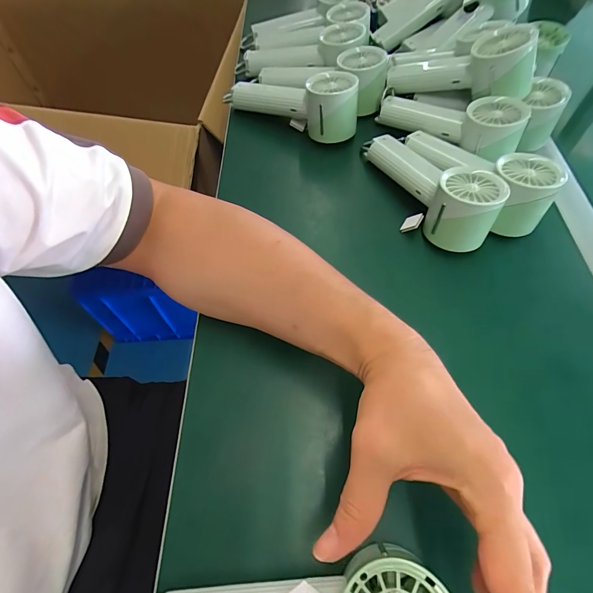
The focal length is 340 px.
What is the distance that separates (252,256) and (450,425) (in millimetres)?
165

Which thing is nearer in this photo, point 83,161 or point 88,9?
point 83,161

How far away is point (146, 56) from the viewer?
897 millimetres

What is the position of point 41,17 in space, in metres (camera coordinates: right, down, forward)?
(-0.643, -0.702, 0.865)

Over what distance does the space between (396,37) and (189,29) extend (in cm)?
55.9

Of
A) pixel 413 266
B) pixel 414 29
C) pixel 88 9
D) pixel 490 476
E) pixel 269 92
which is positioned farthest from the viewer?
pixel 88 9

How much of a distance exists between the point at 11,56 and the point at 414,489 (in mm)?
1238

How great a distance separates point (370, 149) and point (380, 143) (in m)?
0.01

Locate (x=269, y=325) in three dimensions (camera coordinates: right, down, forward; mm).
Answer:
(-21, 23, 270)

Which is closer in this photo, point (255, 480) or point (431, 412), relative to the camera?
point (431, 412)

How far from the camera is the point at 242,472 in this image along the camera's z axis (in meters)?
0.26

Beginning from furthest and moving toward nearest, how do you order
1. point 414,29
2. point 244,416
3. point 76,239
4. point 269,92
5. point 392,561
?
point 414,29 > point 269,92 > point 244,416 > point 76,239 > point 392,561

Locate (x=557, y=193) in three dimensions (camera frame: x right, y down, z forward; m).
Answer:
(0.244, -0.097, 0.321)

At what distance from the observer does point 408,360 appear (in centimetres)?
20.4

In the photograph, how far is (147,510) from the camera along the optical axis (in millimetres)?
391

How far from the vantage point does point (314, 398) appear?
0.940ft

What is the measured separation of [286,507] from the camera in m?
0.25

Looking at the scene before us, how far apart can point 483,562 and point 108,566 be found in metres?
0.36

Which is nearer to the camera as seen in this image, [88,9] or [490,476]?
[490,476]

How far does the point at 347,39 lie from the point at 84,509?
60.7cm

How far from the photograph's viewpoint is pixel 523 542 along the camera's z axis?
0.15 m

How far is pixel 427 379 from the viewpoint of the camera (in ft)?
0.64

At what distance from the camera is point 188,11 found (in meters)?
0.81
